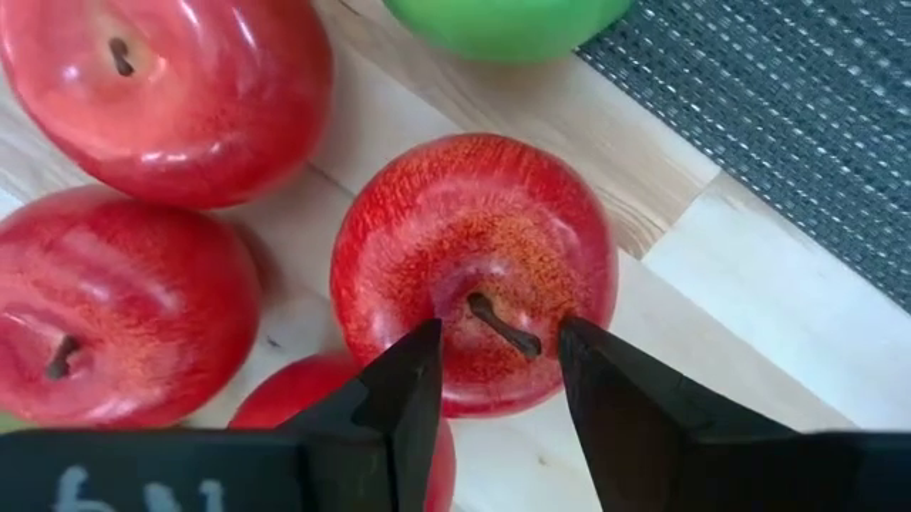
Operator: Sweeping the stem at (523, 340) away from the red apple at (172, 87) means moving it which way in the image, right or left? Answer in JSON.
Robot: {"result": "right"}
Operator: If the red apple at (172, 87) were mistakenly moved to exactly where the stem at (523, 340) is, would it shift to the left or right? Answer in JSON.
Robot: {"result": "right"}
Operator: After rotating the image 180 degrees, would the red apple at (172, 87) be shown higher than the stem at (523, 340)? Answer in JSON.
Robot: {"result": "no"}
